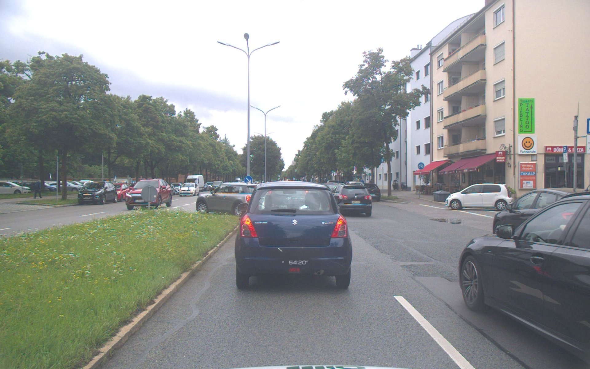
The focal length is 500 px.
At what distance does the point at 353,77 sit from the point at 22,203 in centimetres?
2733

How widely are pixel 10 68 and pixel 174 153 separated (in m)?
20.6

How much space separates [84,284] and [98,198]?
1291 inches

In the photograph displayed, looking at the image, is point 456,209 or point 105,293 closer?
point 105,293

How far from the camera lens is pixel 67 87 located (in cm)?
3801

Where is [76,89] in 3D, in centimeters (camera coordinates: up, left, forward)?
(671, 1702, 3780)

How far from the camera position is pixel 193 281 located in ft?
24.7

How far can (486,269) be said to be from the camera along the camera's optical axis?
18.8 feet

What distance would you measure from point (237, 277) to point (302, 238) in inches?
56.3

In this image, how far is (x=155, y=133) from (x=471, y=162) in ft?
114

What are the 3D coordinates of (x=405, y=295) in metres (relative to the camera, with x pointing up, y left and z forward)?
(-1.47, -1.43, 6.71)

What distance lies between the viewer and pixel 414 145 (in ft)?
204

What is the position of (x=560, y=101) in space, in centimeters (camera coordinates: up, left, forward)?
(552, -1883, 3582)

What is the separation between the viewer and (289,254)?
665cm

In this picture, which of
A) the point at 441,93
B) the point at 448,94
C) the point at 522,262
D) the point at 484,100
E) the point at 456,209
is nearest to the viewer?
the point at 522,262

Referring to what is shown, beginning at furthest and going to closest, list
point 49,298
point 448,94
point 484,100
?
point 448,94
point 484,100
point 49,298

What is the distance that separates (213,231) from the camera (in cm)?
1210

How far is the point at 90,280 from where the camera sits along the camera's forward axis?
6.29 metres

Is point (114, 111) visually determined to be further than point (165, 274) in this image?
Yes

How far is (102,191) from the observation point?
37.1m

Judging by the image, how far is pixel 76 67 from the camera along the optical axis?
37197mm

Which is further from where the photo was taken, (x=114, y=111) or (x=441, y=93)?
(x=441, y=93)

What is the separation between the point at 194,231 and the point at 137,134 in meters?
39.8
